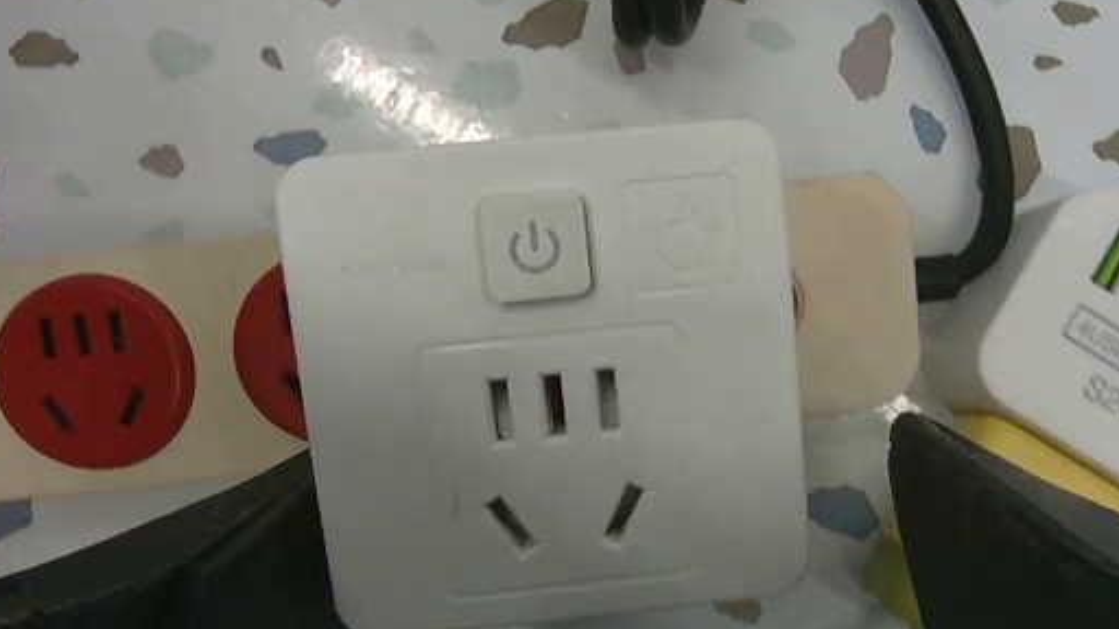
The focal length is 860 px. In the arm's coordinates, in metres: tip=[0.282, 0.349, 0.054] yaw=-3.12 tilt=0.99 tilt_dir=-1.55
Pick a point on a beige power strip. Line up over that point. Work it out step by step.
Beige power strip: at (121, 372)
Where the gripper would land: (647, 435)
Gap right in the image ≈ -0.099 m
Gap up in the image ≈ 0.011 m
Image right, in the arm's axes = (cos(yaw), sin(yaw)) = (cos(-3.12), sin(-3.12)) = (-1.000, -0.022)
Image up, in the arm's axes = (-sin(yaw), cos(yaw)) = (0.022, -1.000)
Move = gap right × image right + gap up × image up = -0.099 × (-1.000, -0.022) + 0.011 × (0.022, -1.000) = (0.099, -0.009) m
Target = tip + move = (0.282, 0.349) + (0.099, -0.009) = (0.381, 0.340) m
Distance to move = √(0.099² + (-0.009)²) = 0.099 m
Lined up already (within 0.02 m)? 0.099 ≥ 0.02, so no
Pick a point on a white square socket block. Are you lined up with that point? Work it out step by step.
White square socket block: at (562, 455)
Where the gripper would land: (647, 435)
Gap right in the image ≈ -0.010 m
Gap up in the image ≈ -0.002 m
Image right, in the arm's axes = (cos(yaw), sin(yaw)) = (cos(-3.12), sin(-3.12)) = (-1.000, -0.022)
Image up, in the arm's axes = (-sin(yaw), cos(yaw)) = (0.022, -1.000)
Move = gap right × image right + gap up × image up = -0.010 × (-1.000, -0.022) + (-0.002) × (0.022, -1.000) = (0.010, 0.002) m
Target = tip + move = (0.282, 0.349) + (0.010, 0.002) = (0.292, 0.351) m
Distance to move = √(0.010² + 0.002²) = 0.010 m
Lined up (within 0.02 m)? 0.010 < 0.02, so yes
